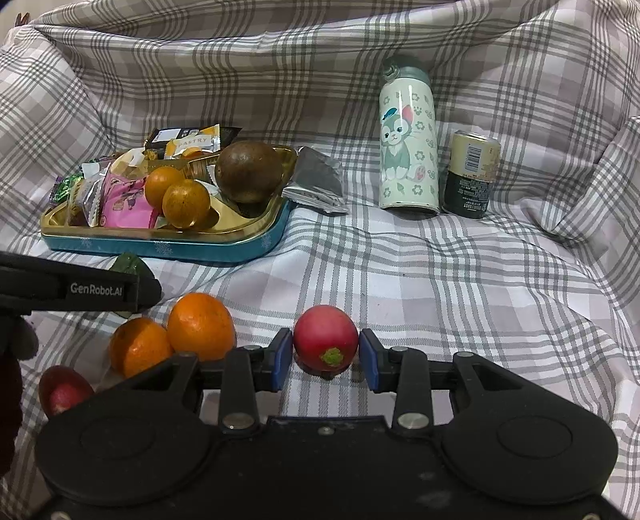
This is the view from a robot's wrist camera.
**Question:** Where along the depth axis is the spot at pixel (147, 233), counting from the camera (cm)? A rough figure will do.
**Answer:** About 21 centimeters from the camera.

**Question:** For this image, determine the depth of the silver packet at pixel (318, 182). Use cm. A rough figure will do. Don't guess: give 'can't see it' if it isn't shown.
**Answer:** Roughly 30 centimeters from the viewpoint.

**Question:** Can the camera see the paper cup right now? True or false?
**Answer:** false

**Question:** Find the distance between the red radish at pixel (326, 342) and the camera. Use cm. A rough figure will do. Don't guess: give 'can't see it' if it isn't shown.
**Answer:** I'd estimate 14 centimeters.

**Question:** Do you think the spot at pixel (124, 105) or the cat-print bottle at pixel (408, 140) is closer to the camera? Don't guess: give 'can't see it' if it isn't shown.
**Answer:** The cat-print bottle at pixel (408, 140) is nearer.

